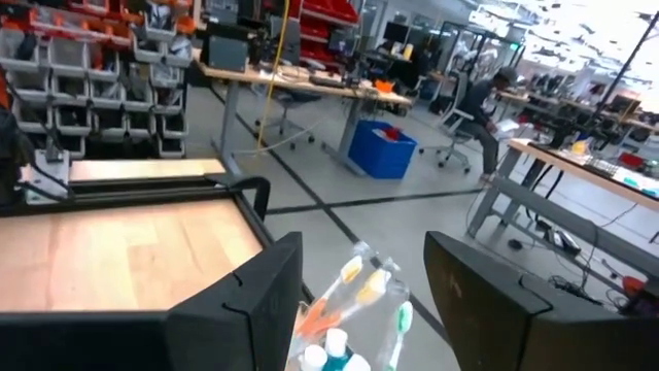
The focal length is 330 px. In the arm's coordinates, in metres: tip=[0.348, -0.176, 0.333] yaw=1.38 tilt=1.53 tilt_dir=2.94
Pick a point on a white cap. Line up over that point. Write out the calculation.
White cap: pixel (337, 336)
Going straight down, the gripper lands: below the picture
Error right in the picture: about 0.050 m
Error up in the picture: about 0.177 m
Picture right, in the arm's axes = (cos(yaw), sin(yaw)) = (cos(1.38), sin(1.38)) = (0.190, 0.982)
Picture up, in the arm's axes = (-sin(yaw), cos(yaw)) = (-0.982, 0.190)
Move = error right * picture right + error up * picture up = 0.050 * (0.190, 0.982) + 0.177 * (-0.982, 0.190) = (-0.164, 0.083) m
New position = tip + move = (0.348, -0.176) + (-0.164, 0.083) = (0.184, -0.093) m
Length of the move = sqrt((-0.164)^2 + 0.083^2) = 0.184 m
Lined up already (within 0.02 m)? 0.184 >= 0.02, so no
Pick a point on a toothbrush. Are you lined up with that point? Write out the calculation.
Toothbrush: pixel (404, 318)
Going straight down, the gripper lands: below the picture
Error right in the picture: about 0.107 m
Error up in the picture: about 0.165 m
Picture right, in the arm's axes = (cos(yaw), sin(yaw)) = (cos(1.38), sin(1.38)) = (0.190, 0.982)
Picture up, in the arm's axes = (-sin(yaw), cos(yaw)) = (-0.982, 0.190)
Move = error right * picture right + error up * picture up = 0.107 * (0.190, 0.982) + 0.165 * (-0.982, 0.190) = (-0.142, 0.136) m
New position = tip + move = (0.348, -0.176) + (-0.142, 0.136) = (0.206, -0.040) m
Length of the move = sqrt((-0.142)^2 + 0.136^2) = 0.197 m
Lined up (within 0.02 m)? 0.197 >= 0.02, so no
